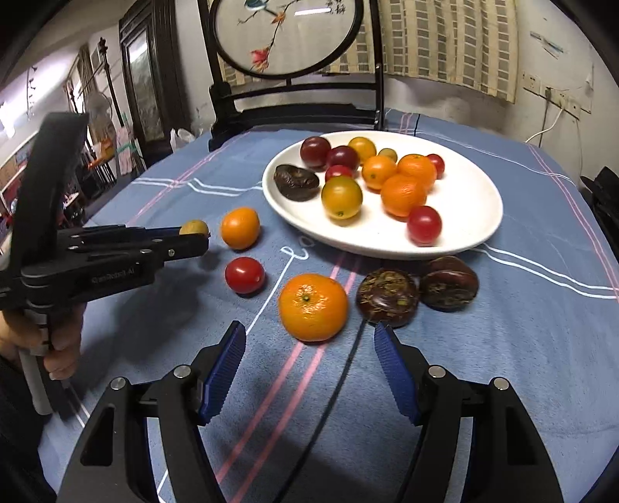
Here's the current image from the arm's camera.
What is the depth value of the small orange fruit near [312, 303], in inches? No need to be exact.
Its depth is about 5 in.

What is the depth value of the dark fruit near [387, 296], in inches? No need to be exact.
Its depth is about 6 in.

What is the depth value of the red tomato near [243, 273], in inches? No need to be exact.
Its depth is about 7 in.

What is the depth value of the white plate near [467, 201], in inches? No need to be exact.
Its depth is about 9 in.

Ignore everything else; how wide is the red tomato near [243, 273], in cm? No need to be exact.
3 cm

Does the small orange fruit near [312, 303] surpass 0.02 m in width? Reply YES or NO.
YES

